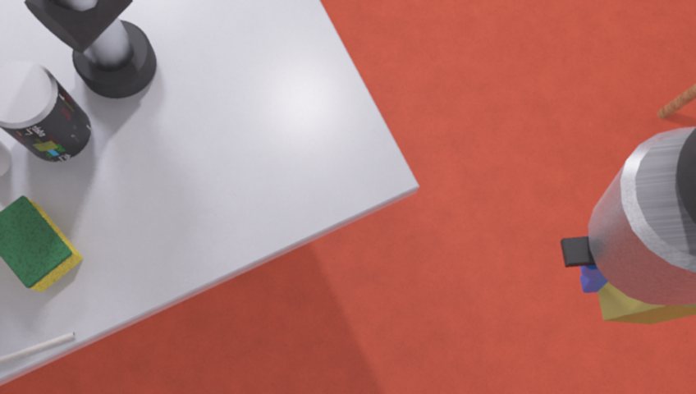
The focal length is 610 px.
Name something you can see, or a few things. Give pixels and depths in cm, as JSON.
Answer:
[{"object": "sponge", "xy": [34, 245], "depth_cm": 63.8}, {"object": "can", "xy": [41, 112], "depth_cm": 60.3}]

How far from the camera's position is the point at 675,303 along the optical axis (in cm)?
26.2

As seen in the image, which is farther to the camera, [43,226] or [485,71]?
[485,71]

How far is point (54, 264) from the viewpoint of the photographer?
634 millimetres

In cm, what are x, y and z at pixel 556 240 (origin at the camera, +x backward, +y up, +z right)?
(-144.1, -10.2, 49.4)

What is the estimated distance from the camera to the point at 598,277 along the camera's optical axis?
30.8 cm

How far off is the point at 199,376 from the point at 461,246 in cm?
65.1

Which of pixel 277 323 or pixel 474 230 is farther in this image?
pixel 474 230

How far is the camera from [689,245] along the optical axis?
219 mm

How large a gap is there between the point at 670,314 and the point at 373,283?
1063 mm

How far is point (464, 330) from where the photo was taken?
137.0 centimetres

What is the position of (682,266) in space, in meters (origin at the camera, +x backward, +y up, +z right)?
(-0.220, -0.025, 0.121)

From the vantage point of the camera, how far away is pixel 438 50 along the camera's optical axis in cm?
155.8

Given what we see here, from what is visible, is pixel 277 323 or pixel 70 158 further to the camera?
pixel 277 323

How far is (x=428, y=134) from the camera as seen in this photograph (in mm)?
1493

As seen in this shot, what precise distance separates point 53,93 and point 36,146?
7.3 cm

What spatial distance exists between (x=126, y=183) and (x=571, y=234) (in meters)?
1.088

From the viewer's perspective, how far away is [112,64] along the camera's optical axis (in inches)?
27.00
